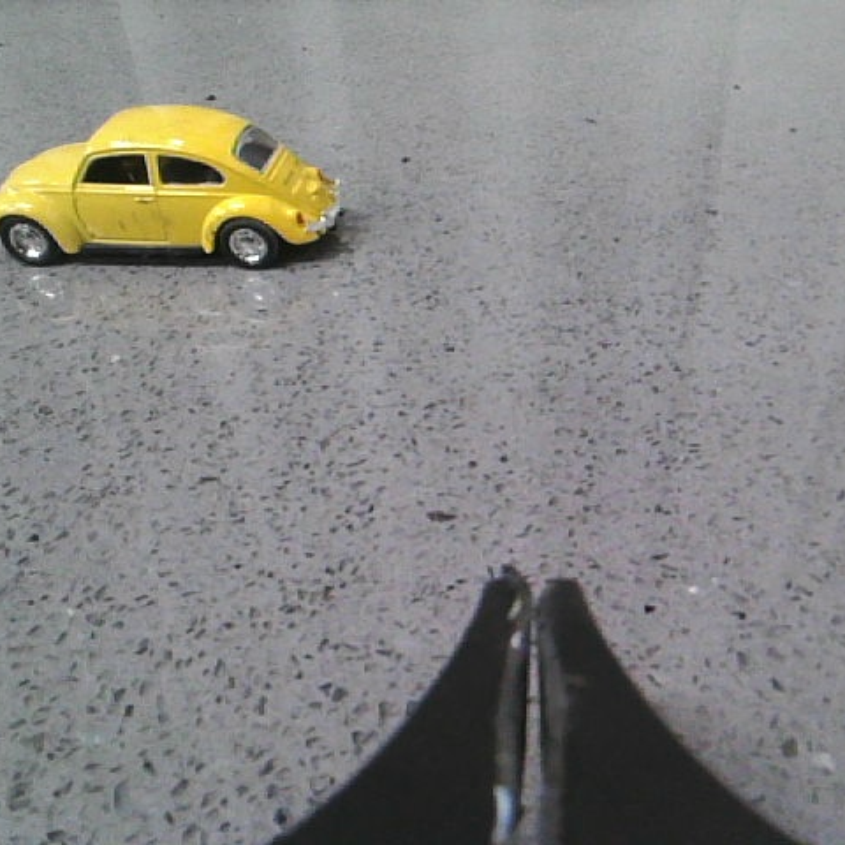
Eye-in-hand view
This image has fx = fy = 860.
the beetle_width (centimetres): 5
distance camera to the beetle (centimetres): 27
